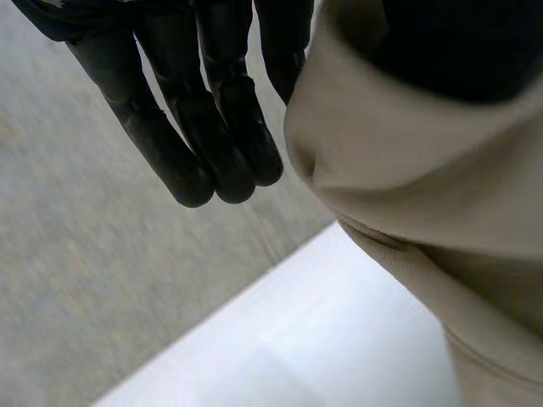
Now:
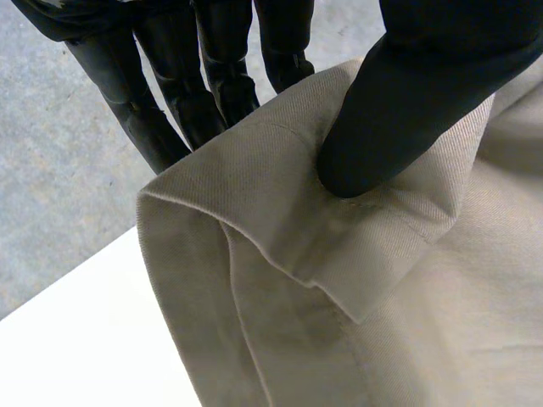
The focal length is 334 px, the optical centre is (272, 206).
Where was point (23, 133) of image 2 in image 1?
[64, 233]
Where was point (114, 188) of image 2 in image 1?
[155, 293]
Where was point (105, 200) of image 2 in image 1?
[144, 308]
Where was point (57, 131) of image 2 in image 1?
[99, 230]
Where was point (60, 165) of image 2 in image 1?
[98, 268]
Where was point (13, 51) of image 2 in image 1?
[68, 150]
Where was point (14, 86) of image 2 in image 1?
[63, 184]
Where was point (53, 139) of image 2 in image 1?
[95, 238]
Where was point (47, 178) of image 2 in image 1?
[83, 283]
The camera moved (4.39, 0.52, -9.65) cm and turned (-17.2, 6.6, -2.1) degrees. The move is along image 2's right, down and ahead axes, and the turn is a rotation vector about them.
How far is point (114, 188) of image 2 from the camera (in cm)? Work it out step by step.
In image 1: (155, 293)
Lens distortion: small
With the camera's turn undone = (155, 293) rotated by (17.2, -6.6, 2.1) degrees = (113, 187)
Disparity in x = 113 - 114 = -1 px, too small to triangulate
Estimated depth ~ 64.2 cm
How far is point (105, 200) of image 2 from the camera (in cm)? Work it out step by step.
In image 1: (144, 308)
Lens distortion: small
With the camera's turn undone = (144, 308) rotated by (17.2, -6.6, 2.1) degrees = (102, 202)
Disparity in x = 102 - 105 = -3 px, too small to triangulate
Estimated depth ~ 64.1 cm
